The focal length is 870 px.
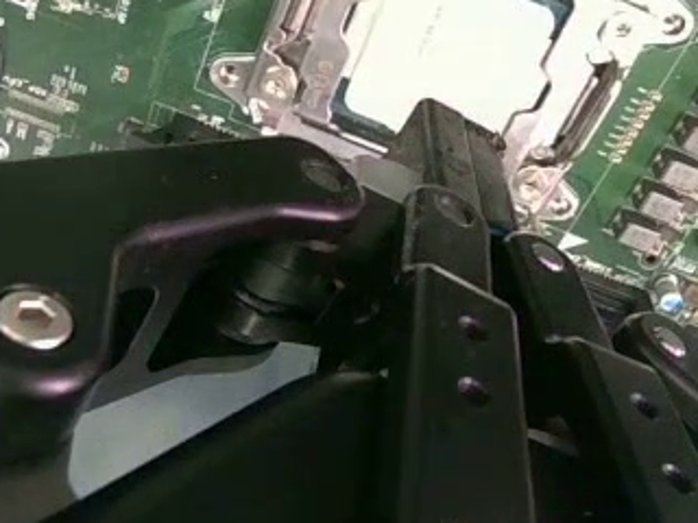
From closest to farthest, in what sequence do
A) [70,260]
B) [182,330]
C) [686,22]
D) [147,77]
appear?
[70,260] < [182,330] < [686,22] < [147,77]

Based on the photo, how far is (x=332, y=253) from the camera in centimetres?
11.3

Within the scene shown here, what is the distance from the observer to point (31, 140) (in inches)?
9.21

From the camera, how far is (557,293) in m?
0.12

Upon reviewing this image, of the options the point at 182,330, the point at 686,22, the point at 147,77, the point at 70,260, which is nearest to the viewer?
the point at 70,260

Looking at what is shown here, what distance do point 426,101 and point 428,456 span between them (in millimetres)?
99

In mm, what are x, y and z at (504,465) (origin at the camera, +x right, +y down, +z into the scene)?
(14, 18, 78)

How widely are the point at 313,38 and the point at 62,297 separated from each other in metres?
0.14

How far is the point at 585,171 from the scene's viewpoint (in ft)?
0.74

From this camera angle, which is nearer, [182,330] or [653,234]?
[182,330]

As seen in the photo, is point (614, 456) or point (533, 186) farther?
point (533, 186)

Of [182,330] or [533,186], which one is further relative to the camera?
[533,186]

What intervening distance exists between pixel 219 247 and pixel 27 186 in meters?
0.02

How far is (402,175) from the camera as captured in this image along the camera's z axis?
139mm

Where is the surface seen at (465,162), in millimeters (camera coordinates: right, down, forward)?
(20, -17, 147)

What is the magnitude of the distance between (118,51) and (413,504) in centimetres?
17.6

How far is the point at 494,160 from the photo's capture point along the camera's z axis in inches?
6.03

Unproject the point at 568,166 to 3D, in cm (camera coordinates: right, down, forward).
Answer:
(5.7, -2.5, 22.1)

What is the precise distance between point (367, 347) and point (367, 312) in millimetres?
12

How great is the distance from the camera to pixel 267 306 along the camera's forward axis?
112 millimetres

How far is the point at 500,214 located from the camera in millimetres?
137

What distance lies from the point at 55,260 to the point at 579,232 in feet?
0.60

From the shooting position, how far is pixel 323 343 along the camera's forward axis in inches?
4.68
